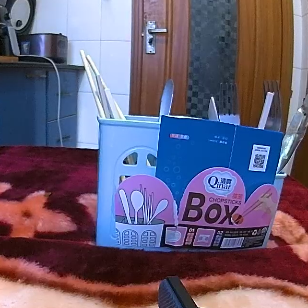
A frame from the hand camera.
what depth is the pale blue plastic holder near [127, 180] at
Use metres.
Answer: 0.244 m
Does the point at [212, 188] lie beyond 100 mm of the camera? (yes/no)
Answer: yes
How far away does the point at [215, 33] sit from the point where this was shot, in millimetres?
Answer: 1447 mm
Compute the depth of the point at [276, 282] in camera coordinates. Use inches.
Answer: 9.0 in
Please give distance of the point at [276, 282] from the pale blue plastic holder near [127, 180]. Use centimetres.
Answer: 16.0 cm
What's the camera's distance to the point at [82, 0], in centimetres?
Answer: 148.2 cm
